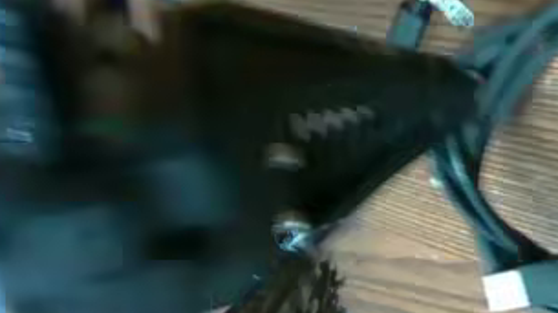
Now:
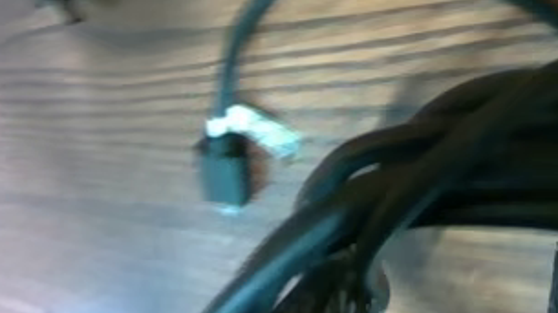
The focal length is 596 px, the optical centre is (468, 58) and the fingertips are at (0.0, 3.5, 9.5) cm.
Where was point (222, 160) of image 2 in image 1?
[415, 17]
